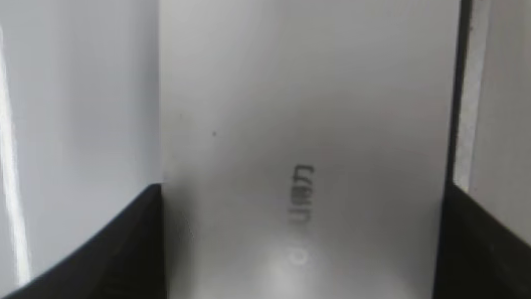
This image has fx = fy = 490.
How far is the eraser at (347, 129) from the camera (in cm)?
10.4
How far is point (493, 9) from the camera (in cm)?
13.8
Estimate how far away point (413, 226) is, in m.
0.107
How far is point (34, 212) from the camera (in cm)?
15.2
